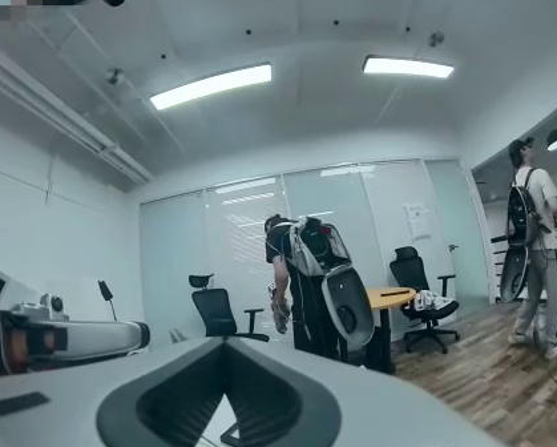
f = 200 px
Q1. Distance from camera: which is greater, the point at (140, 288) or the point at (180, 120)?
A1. point at (180, 120)

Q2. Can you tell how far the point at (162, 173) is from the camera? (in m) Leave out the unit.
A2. 2.74

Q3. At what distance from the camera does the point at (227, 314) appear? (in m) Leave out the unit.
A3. 2.11

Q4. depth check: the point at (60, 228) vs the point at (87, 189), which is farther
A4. point at (87, 189)

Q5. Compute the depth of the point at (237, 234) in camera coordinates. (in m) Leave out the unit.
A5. 2.56

